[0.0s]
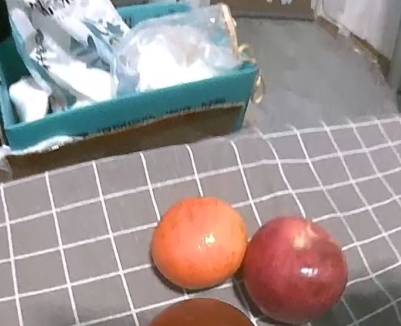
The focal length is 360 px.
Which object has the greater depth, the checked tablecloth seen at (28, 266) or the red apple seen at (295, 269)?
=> The checked tablecloth
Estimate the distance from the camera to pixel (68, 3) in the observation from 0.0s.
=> 0.491 m
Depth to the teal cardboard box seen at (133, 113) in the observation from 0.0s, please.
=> 0.453 m
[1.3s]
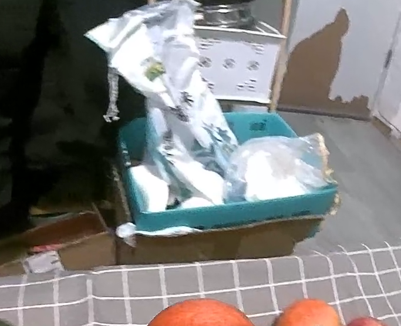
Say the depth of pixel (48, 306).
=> 0.329 m
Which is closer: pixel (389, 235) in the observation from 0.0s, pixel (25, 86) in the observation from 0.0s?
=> Pixel (389, 235) in the observation from 0.0s
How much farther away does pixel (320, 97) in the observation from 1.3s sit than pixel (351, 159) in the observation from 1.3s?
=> 0.321 m
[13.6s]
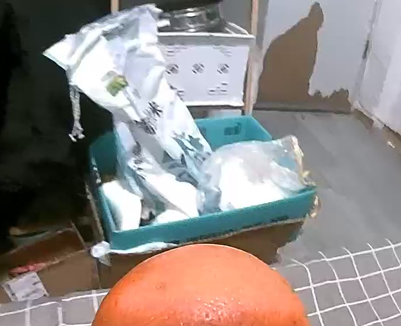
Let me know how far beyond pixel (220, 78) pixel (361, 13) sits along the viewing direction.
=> 0.846 m
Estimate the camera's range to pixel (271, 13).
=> 1.543 m
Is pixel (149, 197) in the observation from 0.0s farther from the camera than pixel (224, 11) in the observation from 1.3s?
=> No
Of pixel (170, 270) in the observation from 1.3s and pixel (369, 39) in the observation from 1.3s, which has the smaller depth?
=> Pixel (170, 270) in the observation from 1.3s
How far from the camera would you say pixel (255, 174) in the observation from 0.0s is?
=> 0.321 m
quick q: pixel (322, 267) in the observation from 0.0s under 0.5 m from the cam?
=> Yes
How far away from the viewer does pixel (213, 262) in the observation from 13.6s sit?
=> 0.087 m
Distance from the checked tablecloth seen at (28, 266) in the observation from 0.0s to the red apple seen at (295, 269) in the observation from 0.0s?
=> 0.193 m
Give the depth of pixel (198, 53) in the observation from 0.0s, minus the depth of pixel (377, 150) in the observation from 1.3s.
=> -1.098 m
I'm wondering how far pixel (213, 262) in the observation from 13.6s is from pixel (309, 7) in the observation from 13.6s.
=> 1.738 m
